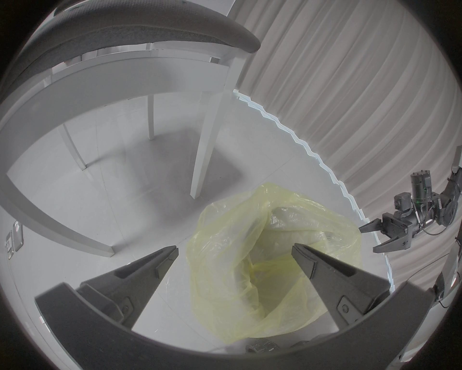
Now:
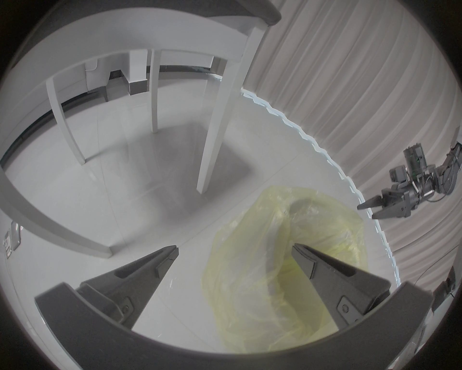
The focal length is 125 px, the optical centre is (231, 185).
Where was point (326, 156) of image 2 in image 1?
[319, 160]
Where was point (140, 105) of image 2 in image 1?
[137, 110]
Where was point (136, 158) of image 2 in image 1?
[134, 164]
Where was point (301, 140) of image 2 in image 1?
[294, 145]
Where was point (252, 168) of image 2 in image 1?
[243, 173]
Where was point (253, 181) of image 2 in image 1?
[243, 185]
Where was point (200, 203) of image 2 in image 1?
[193, 206]
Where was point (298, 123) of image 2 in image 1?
[291, 127]
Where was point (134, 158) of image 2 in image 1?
[132, 164]
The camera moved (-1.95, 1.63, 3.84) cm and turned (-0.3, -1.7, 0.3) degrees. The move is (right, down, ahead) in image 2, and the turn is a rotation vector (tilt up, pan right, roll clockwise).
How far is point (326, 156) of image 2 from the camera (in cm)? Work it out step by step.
In image 1: (319, 160)
Lens distortion: too large to triangulate
Estimated depth ≈ 103.3 cm
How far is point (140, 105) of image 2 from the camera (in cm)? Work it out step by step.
In image 1: (137, 110)
Lens distortion: too large to triangulate
Estimated depth ≈ 57.5 cm
